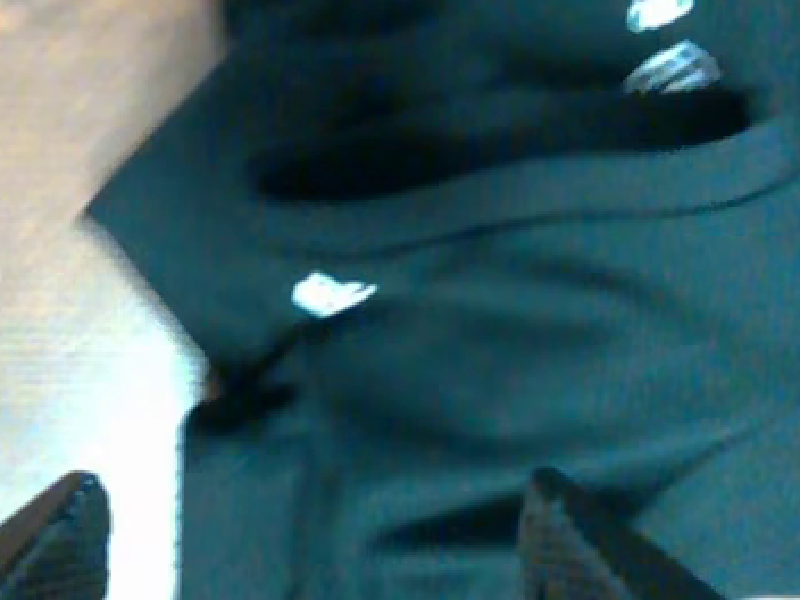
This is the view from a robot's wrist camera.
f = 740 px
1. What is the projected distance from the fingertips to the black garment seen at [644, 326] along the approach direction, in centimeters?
Roughly 10.3 cm.
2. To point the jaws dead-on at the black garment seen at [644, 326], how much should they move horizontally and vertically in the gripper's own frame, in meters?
It's 0.096 m to the right and 0.037 m down.
